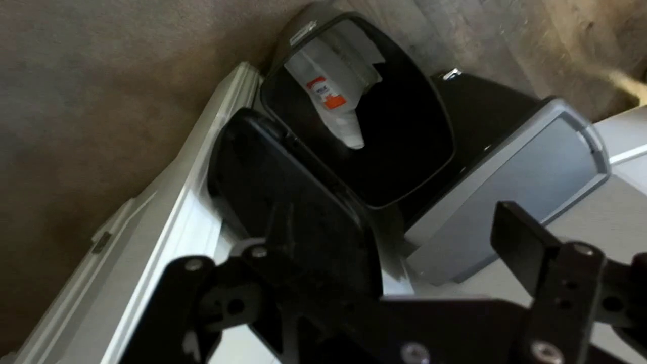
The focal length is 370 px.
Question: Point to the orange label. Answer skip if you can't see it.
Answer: (324, 93)

